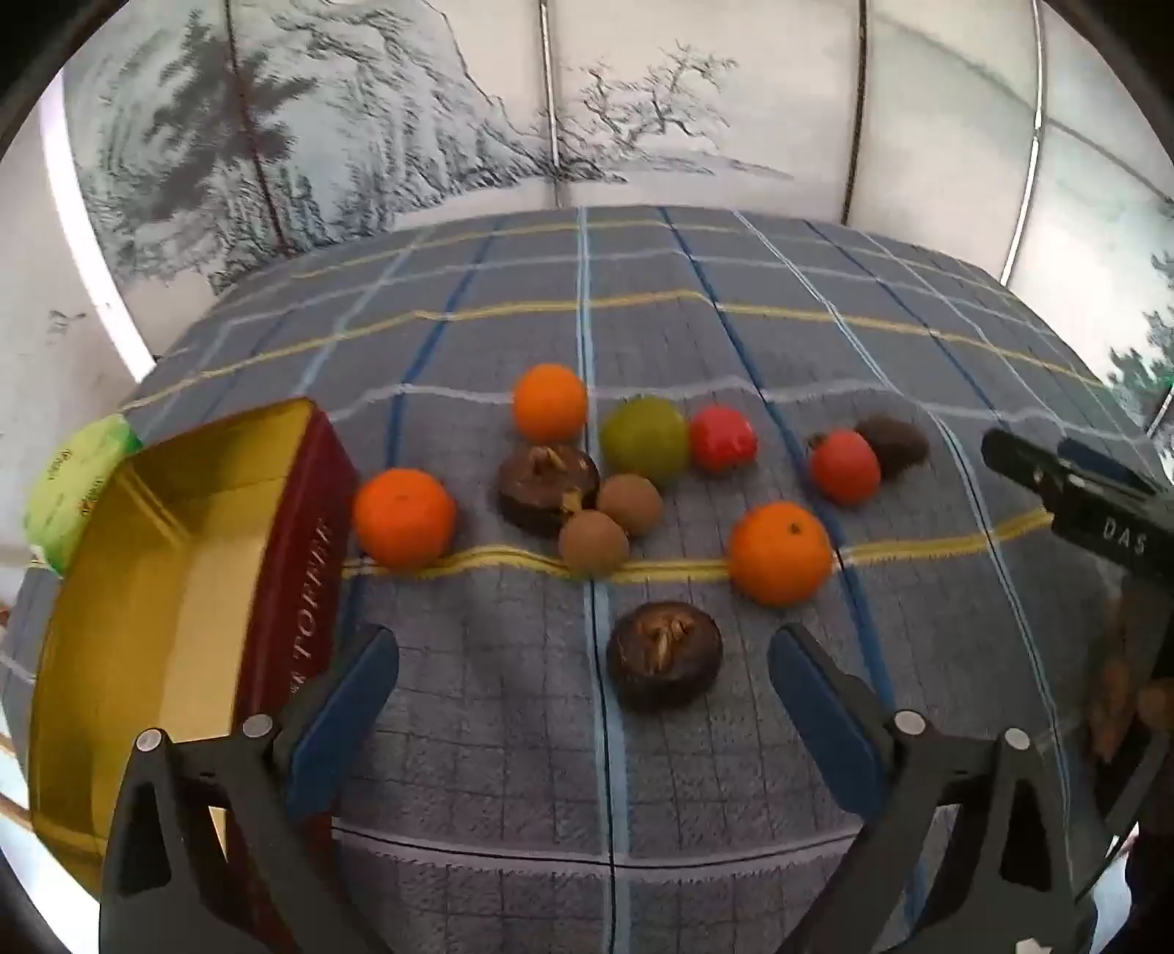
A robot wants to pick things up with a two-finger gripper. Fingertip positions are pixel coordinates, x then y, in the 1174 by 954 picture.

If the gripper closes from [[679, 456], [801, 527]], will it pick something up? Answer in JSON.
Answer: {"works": false, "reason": "finger_hits_object"}

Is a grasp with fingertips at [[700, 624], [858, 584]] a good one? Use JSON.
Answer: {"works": false, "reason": "slips"}

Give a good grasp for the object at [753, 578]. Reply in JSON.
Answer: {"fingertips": [[704, 528], [841, 605]]}

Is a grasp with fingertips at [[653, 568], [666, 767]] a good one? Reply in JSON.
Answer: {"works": true}

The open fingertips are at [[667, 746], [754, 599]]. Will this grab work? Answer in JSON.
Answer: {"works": false, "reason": "blocked"}

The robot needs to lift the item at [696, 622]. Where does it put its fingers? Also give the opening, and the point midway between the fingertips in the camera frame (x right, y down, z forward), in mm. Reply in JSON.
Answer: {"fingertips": [[580, 633], [745, 684]], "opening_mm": 58, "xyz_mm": [26, 53, 140]}

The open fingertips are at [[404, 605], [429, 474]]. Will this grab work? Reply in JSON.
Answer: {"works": true}

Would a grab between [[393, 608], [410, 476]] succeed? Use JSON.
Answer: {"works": true}

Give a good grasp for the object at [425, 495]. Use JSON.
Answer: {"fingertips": [[404, 614], [446, 468]]}

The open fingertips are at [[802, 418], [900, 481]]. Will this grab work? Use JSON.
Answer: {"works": false, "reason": "slips"}

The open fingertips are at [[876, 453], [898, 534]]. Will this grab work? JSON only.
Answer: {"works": false, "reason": "misses"}

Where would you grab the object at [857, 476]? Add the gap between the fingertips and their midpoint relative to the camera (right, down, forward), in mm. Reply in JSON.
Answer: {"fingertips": [[781, 447], [890, 511]], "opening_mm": 61, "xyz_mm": [116, -9, 184]}

